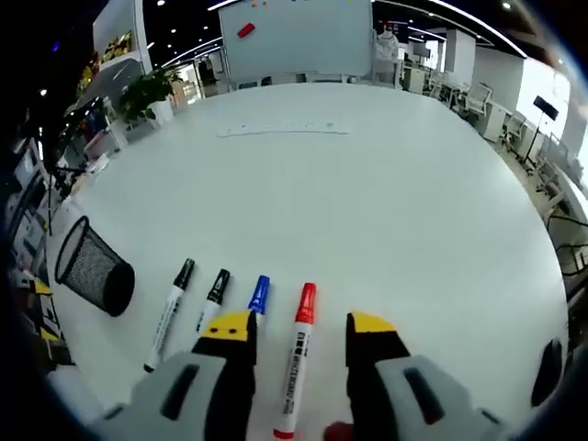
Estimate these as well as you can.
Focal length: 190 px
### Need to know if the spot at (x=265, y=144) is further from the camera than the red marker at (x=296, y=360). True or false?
true

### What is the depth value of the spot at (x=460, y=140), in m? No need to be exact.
about 0.33 m

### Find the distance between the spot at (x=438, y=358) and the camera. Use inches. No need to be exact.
about 4 in

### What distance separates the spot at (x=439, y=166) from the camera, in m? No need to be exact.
about 0.25 m

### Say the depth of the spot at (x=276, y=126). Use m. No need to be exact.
about 0.37 m

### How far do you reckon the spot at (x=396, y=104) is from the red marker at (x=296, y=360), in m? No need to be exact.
about 0.66 m

